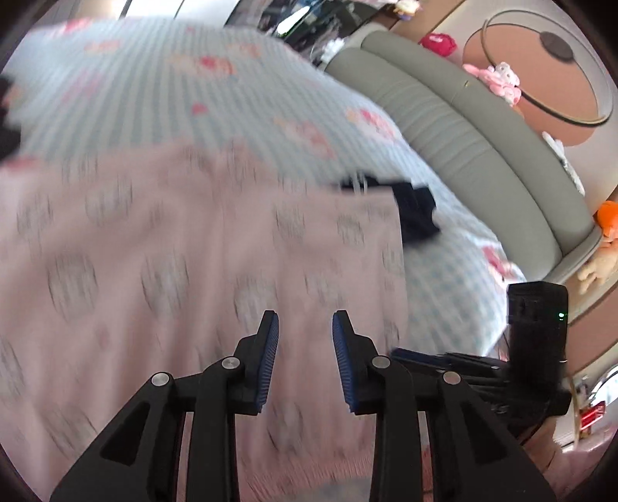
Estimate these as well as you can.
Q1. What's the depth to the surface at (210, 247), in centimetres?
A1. 18.3 centimetres.

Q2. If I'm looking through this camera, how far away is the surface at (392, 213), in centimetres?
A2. 33.1 centimetres.

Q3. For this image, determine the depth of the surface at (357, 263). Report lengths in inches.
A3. 10.2 inches.

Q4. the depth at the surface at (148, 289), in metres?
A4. 0.137 metres.

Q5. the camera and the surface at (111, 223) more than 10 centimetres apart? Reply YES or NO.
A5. YES.

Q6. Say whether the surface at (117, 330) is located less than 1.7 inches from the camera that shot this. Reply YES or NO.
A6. NO.

